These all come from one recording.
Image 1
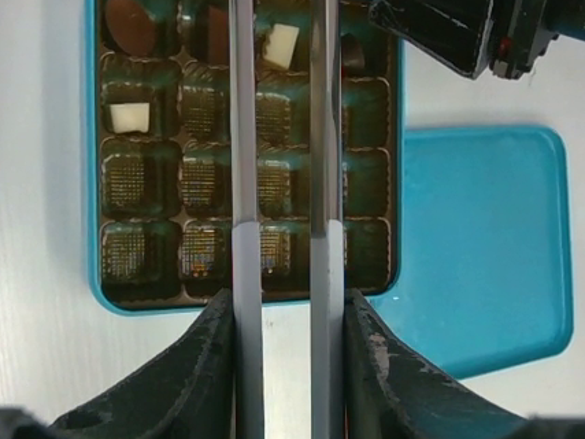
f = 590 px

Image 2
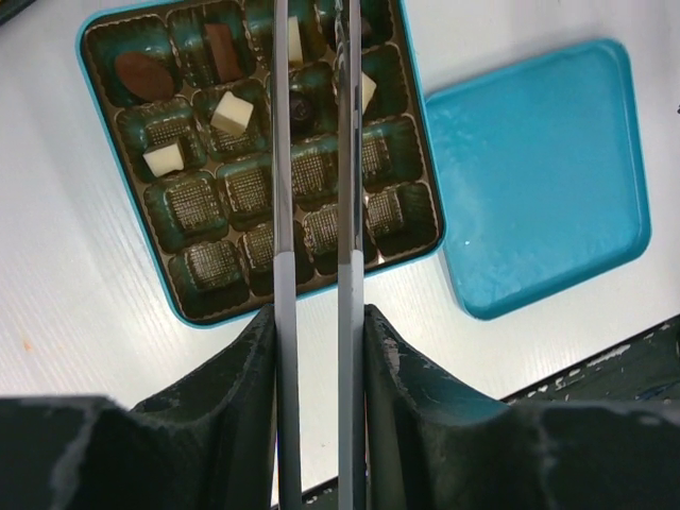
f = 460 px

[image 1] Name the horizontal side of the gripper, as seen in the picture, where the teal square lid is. Right
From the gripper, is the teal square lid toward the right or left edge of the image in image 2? Right
